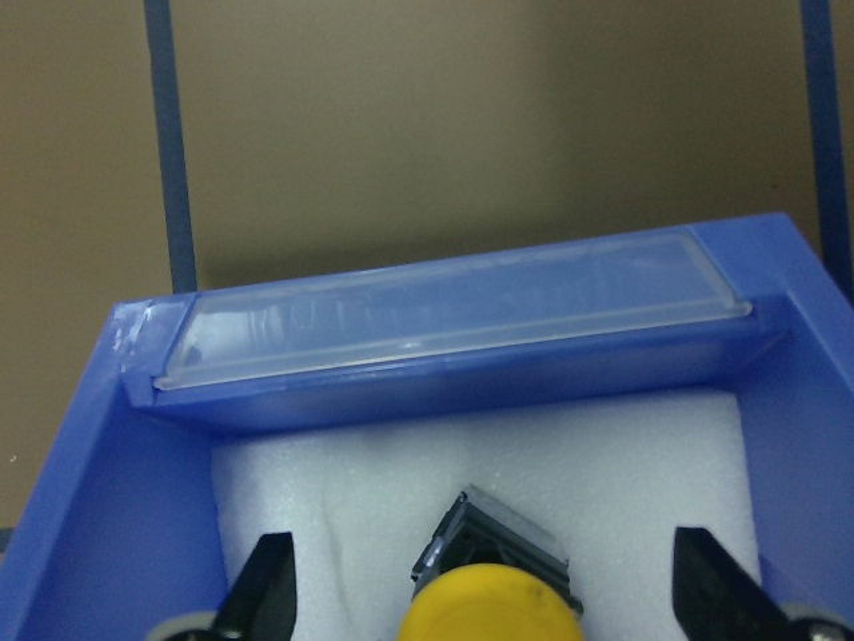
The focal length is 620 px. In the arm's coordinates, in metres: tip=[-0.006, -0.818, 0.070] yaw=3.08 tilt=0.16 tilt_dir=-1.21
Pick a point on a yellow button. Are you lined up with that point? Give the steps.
Yellow button: at (487, 601)
Where the gripper would land: (478, 544)
Offset right in the image: about 0.002 m
Offset up in the image: about 0.003 m
Image right, in the arm's axes = (cos(yaw), sin(yaw)) = (cos(3.08), sin(3.08)) = (-0.998, 0.062)
Image up, in the arm's axes = (-sin(yaw), cos(yaw)) = (-0.062, -0.998)
Move = offset right * image right + offset up * image up = 0.002 * (-0.998, 0.062) + 0.003 * (-0.062, -0.998) = (-0.002, -0.003) m
Goal = tip + move = (-0.006, -0.818) + (-0.002, -0.003) = (-0.008, -0.821) m
Distance to move = sqrt((-0.002)^2 + (-0.003)^2) = 0.004 m
Lined up (within 0.02 m)? 0.004 < 0.02, so yes
